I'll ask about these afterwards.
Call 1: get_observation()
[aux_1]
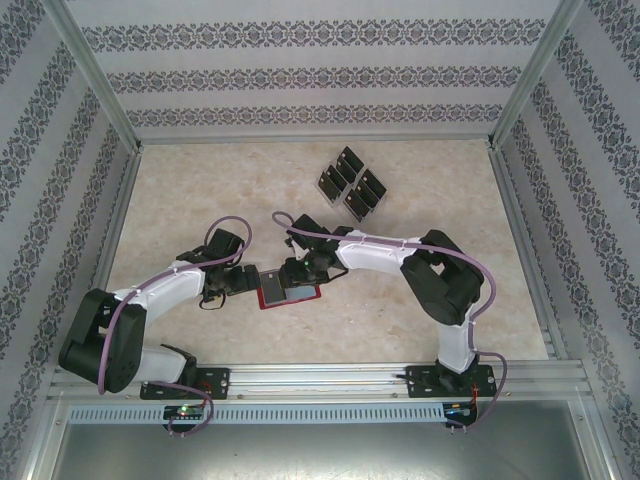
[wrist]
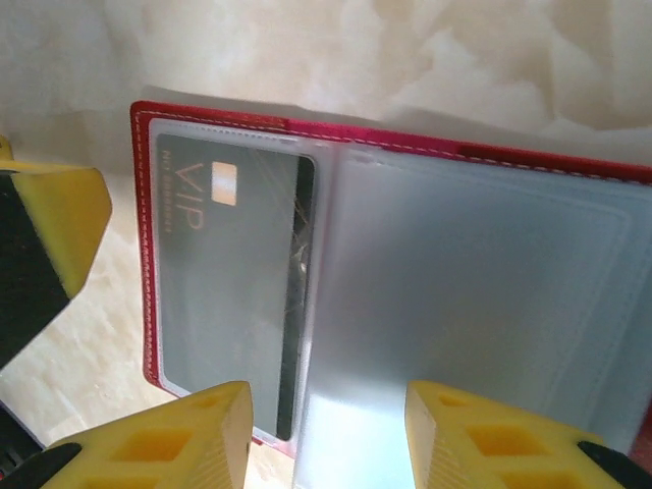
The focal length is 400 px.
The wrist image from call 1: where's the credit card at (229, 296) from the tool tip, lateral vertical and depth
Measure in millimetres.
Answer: 29 millimeters left, 7 millimeters up, 34 millimeters forward
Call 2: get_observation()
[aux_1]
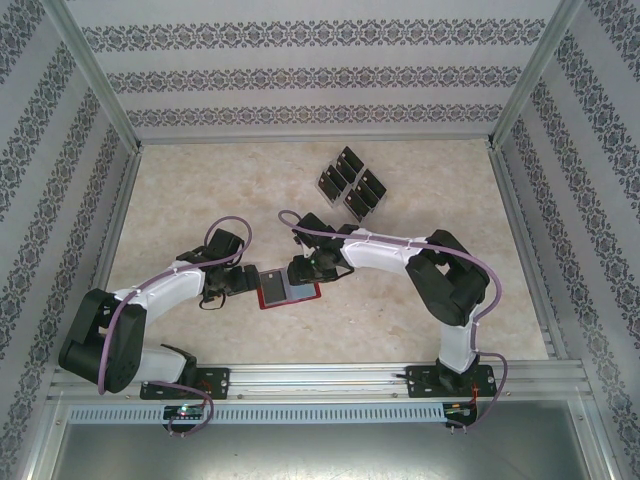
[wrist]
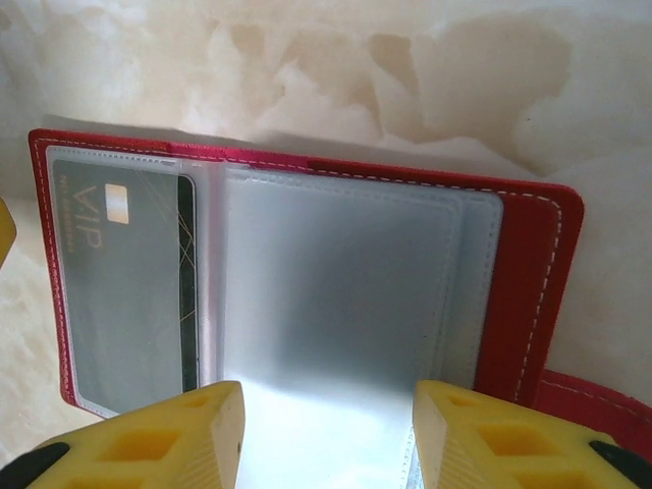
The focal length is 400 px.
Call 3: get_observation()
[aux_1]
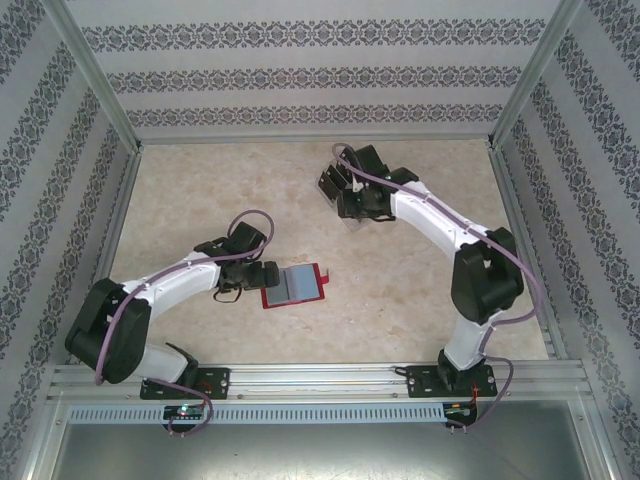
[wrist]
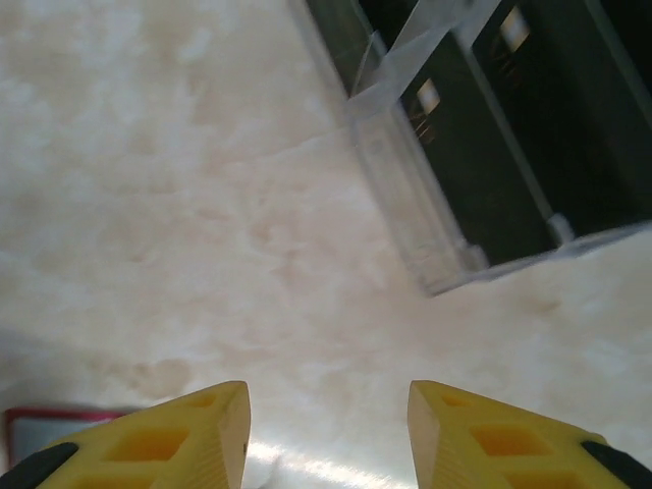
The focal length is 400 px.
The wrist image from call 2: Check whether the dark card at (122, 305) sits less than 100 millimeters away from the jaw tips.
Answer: yes
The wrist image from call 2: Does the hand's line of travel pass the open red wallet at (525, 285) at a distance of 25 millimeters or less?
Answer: no
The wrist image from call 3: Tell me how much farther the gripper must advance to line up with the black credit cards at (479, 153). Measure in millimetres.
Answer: roughly 78 millimeters
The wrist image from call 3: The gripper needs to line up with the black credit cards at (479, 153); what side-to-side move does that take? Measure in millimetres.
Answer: 56 millimeters right
